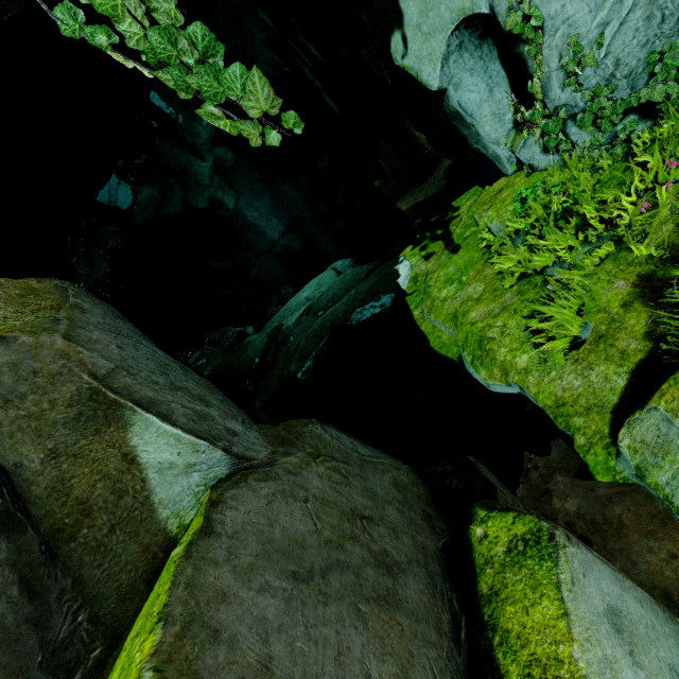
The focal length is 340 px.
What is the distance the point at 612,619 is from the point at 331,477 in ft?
5.28

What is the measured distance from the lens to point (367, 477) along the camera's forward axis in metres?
2.67

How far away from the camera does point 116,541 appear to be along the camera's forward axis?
160cm

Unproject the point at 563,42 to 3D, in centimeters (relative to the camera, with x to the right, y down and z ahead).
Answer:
(243, -321, 367)

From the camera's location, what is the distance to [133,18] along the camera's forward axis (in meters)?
1.55

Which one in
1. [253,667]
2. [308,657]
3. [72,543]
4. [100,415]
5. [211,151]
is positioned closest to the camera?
[253,667]

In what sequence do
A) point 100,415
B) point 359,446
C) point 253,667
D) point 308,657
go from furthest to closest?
point 359,446 → point 100,415 → point 308,657 → point 253,667

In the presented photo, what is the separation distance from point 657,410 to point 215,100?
3384 mm

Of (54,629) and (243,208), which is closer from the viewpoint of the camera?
(54,629)

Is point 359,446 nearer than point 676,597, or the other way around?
point 676,597

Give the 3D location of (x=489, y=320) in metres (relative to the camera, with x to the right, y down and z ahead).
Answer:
(2.16, -0.27, 4.89)

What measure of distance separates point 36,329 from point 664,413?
3966 mm

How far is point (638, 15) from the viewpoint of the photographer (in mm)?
3264

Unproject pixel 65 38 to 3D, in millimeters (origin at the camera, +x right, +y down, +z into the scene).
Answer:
(-2253, -2471, 2789)

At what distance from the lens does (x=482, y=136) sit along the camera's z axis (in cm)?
566

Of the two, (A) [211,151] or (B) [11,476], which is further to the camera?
(A) [211,151]

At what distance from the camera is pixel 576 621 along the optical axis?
155 centimetres

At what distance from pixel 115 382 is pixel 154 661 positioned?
4.50ft

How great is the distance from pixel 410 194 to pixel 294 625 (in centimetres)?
3710

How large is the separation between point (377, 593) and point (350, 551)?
239 mm

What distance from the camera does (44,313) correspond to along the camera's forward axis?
7.06 feet

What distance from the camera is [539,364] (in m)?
3.69

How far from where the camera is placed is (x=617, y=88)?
387 cm
